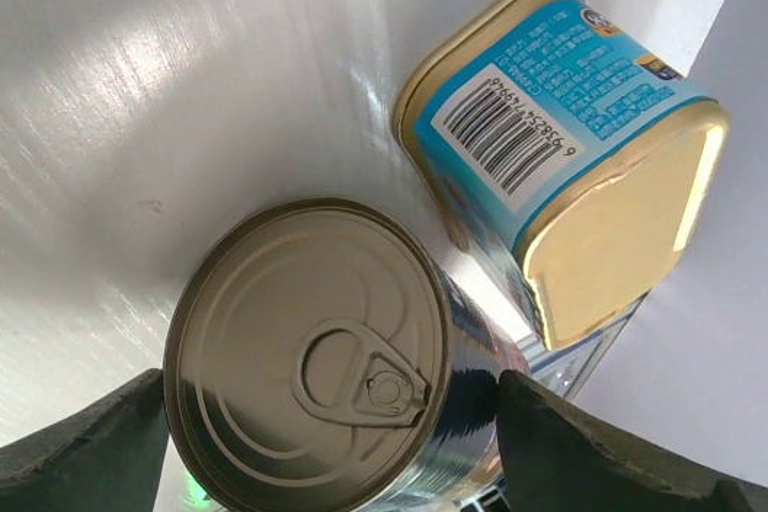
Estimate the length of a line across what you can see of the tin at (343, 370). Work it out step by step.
Real size ≈ 6.3 cm
Opposite edges: (311, 199), (368, 503)
Size in the image = √((368 - 311)² + (503 - 199)²) = 309 px
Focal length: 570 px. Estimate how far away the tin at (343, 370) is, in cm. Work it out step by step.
Distance from the camera = focal length · real size / size in the image = 570 · 6.3 / 309 = 11.6 cm
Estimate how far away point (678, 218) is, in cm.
14.6
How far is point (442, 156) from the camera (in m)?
0.133
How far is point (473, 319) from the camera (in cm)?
12.8
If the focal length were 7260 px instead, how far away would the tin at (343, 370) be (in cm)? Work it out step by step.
Distance from the camera = focal length · real size / size in the image = 7260 · 6.3 / 309 = 148.0 cm
